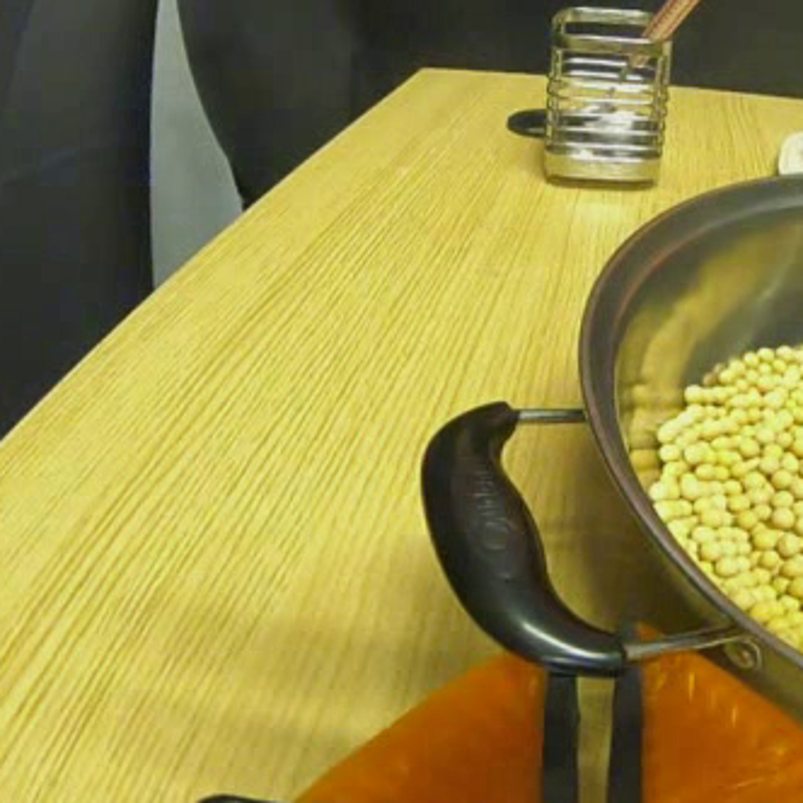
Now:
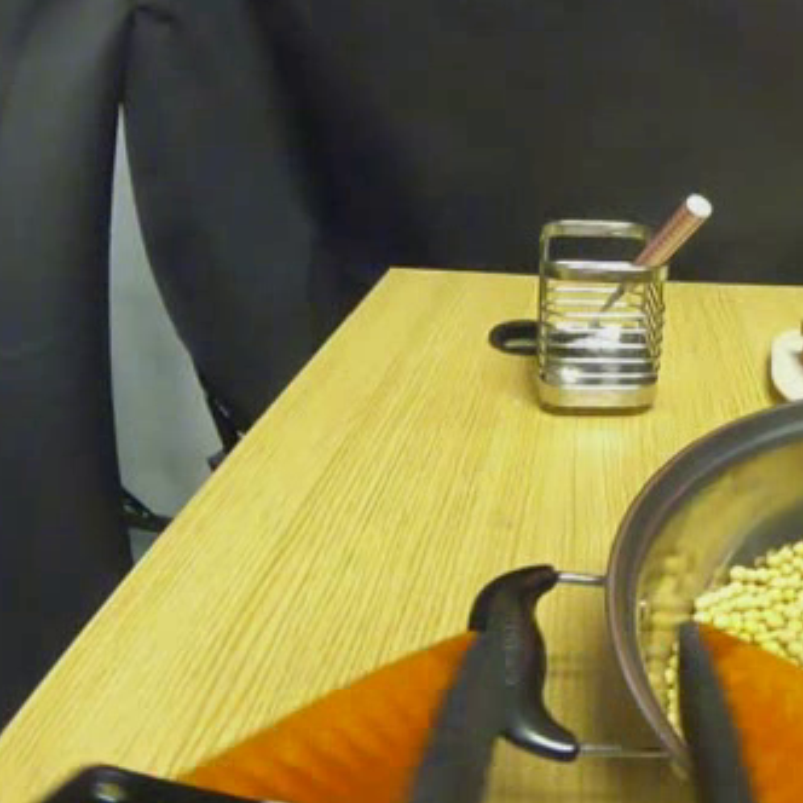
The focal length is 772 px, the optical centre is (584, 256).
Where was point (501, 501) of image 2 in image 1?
[493, 255]
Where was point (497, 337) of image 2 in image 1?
[512, 123]
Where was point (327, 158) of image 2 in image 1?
out of view
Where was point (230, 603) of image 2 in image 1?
[217, 334]
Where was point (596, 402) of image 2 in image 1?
[599, 174]
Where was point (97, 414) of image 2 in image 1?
[135, 228]
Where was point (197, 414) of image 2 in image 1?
hidden
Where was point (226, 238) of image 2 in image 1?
[266, 55]
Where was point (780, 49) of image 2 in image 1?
out of view
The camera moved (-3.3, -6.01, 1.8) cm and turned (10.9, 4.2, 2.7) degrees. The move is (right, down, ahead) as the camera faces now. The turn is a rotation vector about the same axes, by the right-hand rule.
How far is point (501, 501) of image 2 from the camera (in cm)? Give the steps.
Match in image 1: (493, 255)
Lens distortion: too large to triangulate
Depth ≈ 35.9 cm
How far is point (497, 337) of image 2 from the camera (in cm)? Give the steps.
Match in image 1: (512, 123)
Lens distortion: too large to triangulate
Depth ≈ 54.1 cm
